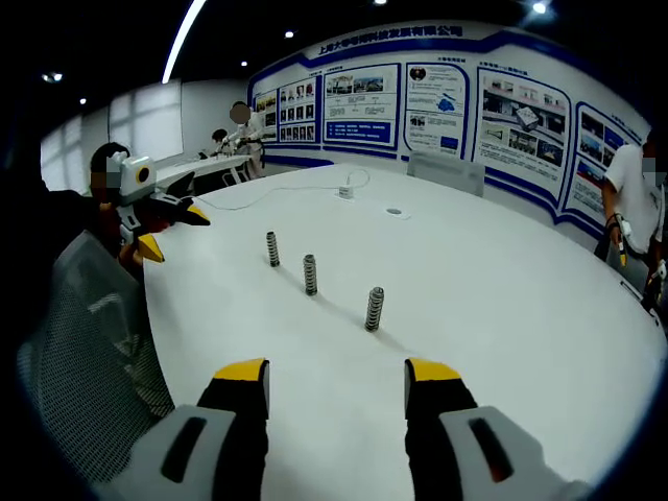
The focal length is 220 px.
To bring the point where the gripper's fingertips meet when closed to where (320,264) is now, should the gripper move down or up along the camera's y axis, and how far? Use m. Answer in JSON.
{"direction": "up", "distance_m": 0.051}

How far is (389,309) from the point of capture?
0.28m

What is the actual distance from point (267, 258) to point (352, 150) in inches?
103.63

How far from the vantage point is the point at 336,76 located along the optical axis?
217.3 centimetres

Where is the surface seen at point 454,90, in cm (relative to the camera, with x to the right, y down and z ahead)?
(110.0, -158.3, 140.5)

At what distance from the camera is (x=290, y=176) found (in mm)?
950

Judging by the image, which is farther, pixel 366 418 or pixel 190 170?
pixel 190 170

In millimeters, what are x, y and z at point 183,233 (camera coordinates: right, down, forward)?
(-396, -64, 463)

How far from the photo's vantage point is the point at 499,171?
4.936 feet

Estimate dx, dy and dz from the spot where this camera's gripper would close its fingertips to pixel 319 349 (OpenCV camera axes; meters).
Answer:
(-0.023, 0.036, 0.097)

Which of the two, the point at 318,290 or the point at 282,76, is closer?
the point at 318,290

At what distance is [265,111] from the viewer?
3.46m

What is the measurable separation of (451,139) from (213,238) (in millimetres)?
2162

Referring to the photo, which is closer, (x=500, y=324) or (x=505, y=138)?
(x=500, y=324)

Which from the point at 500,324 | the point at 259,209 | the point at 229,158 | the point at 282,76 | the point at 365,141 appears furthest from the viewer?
the point at 282,76

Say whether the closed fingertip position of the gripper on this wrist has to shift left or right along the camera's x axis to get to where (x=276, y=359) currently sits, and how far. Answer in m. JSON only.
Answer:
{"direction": "left", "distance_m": 0.069}

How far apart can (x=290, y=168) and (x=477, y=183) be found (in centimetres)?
333.8

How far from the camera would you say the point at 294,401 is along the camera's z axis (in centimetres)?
16.9

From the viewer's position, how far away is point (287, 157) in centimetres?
353.9

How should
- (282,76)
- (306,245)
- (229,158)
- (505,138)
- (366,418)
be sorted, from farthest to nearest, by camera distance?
(282,76), (229,158), (505,138), (306,245), (366,418)

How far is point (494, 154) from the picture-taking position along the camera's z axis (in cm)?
146.6

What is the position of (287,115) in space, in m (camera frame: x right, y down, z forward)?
(-0.850, -2.418, 3.102)

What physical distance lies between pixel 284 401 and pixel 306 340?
76 millimetres

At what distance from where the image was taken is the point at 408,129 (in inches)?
76.87

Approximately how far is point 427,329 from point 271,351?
0.18 meters

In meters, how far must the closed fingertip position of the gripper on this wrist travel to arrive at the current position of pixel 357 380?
0.09

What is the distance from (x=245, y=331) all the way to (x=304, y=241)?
0.742 feet
